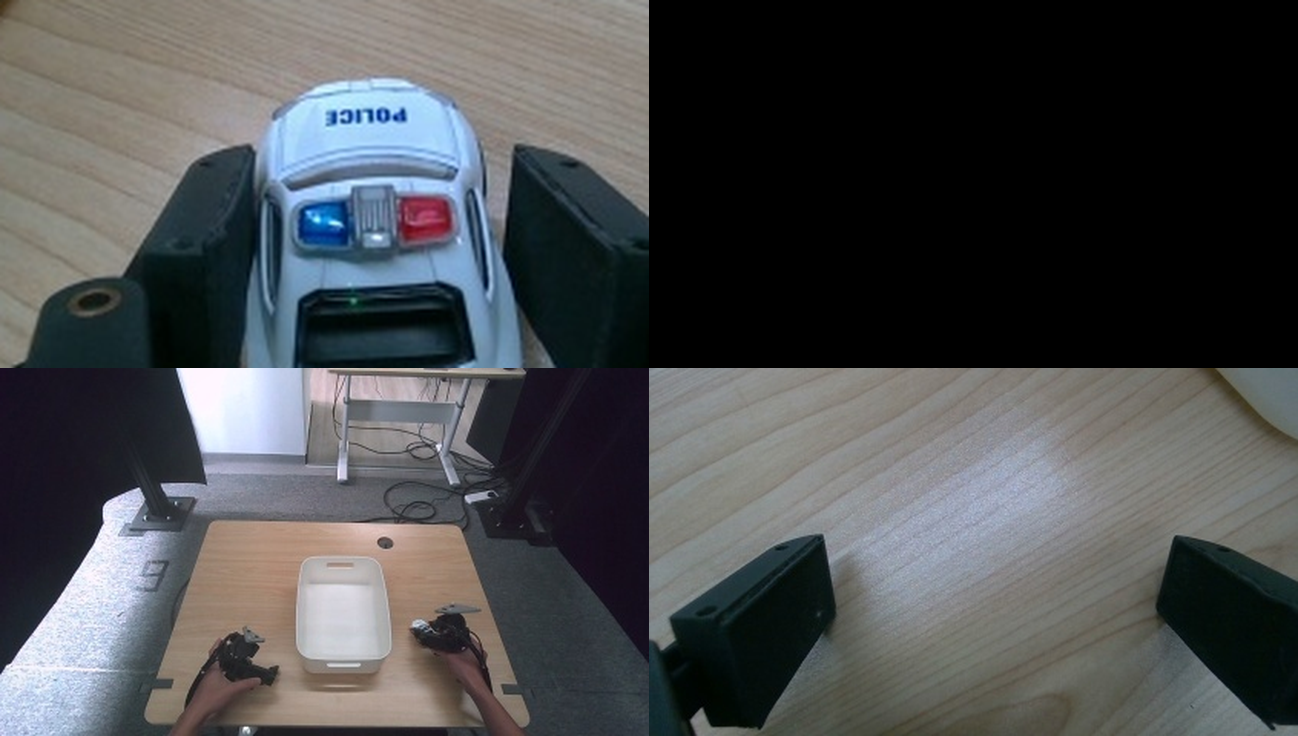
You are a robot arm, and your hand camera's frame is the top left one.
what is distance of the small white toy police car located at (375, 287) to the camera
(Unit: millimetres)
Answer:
74 mm
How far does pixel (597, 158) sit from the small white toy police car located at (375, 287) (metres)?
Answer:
0.070 m
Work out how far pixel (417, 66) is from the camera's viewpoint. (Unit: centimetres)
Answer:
13.4 cm
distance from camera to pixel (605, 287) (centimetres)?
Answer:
6.7 cm
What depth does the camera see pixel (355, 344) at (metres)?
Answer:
0.074 m
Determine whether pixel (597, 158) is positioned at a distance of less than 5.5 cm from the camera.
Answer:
No
